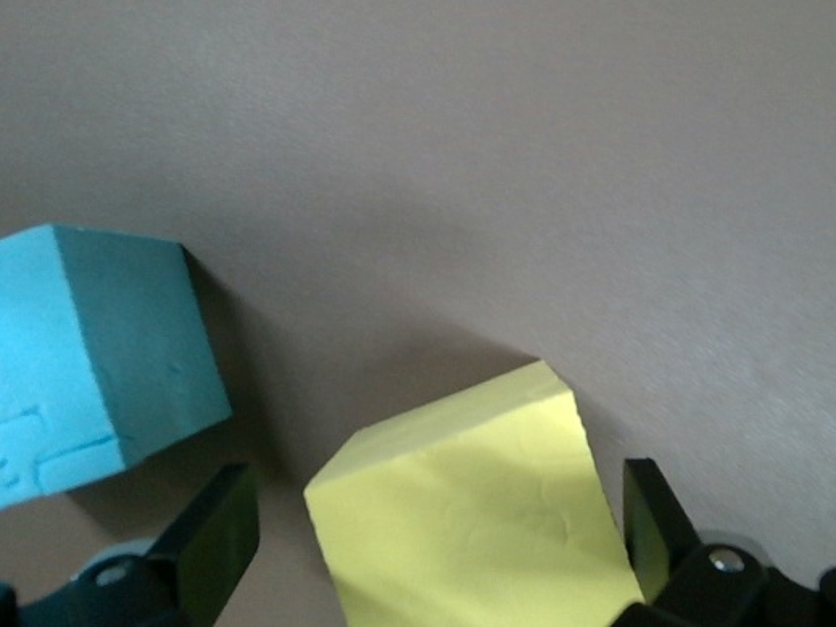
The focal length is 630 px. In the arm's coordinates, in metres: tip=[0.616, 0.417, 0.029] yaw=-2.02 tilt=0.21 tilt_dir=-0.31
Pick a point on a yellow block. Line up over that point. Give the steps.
Yellow block: pixel (463, 514)
Where the gripper would land: (441, 469)
Gap right in the picture ≈ 0.008 m
Gap up in the picture ≈ -0.002 m
Picture right, in the arm's axes = (cos(yaw), sin(yaw)) = (cos(-2.02), sin(-2.02)) = (-0.434, -0.901)
Picture up, in the arm's axes = (-sin(yaw), cos(yaw)) = (0.901, -0.434)
Move = gap right × picture right + gap up × picture up = 0.008 × (-0.434, -0.901) + (-0.002) × (0.901, -0.434) = (-0.005, -0.006) m
New position = tip + move = (0.616, 0.417) + (-0.005, -0.006) = (0.611, 0.411) m
Length of the move = √((-0.005)² + (-0.006)²) = 0.008 m
Lined up already (within 0.02 m)? 0.008 < 0.02, so yes
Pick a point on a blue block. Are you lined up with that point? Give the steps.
Blue block: pixel (89, 369)
Where the gripper would land: (441, 469)
Gap right in the picture ≈ -0.076 m
Gap up in the picture ≈ 0.030 m
Picture right, in the arm's axes = (cos(yaw), sin(yaw)) = (cos(-2.02), sin(-2.02)) = (-0.434, -0.901)
Picture up, in the arm's axes = (-sin(yaw), cos(yaw)) = (0.901, -0.434)
Move = gap right × picture right + gap up × picture up = -0.076 × (-0.434, -0.901) + 0.030 × (0.901, -0.434) = (0.060, 0.055) m
New position = tip + move = (0.616, 0.417) + (0.060, 0.055) = (0.676, 0.472) m
Length of the move = √(0.060² + 0.055²) = 0.081 m
Lined up (within 0.02 m)? 0.081 ≥ 0.02, so no
